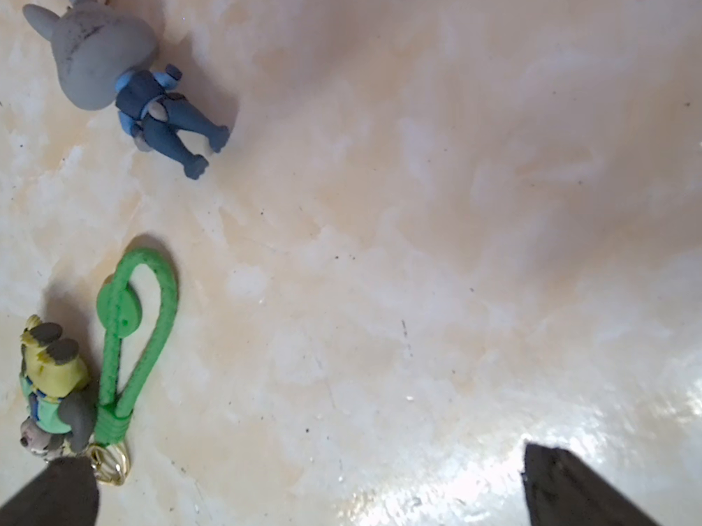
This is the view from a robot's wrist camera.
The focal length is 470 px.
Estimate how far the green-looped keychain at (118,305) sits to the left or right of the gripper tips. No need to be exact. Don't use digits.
eight centimetres left
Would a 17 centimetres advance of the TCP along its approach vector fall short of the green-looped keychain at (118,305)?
nope
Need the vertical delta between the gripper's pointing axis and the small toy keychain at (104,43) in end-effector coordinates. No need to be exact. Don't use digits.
seven centimetres up
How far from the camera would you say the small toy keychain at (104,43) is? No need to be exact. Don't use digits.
fifteen centimetres
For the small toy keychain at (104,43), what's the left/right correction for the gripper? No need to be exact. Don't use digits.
seven centimetres left
